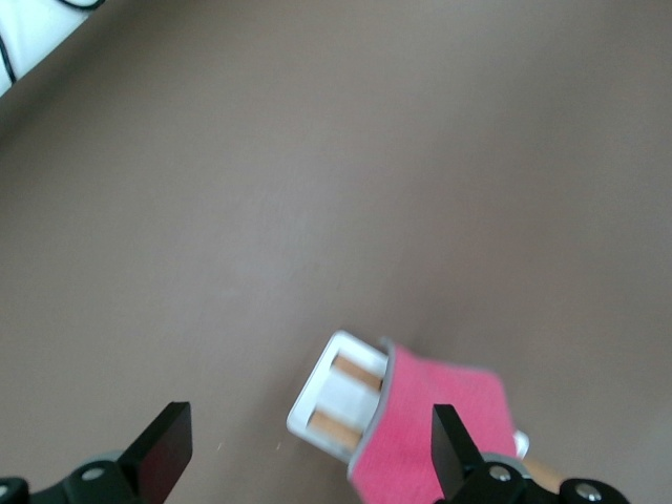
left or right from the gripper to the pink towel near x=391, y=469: Right
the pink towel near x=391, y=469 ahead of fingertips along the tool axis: 10.6cm
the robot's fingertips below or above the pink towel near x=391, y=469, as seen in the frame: Above
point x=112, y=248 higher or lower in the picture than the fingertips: Higher
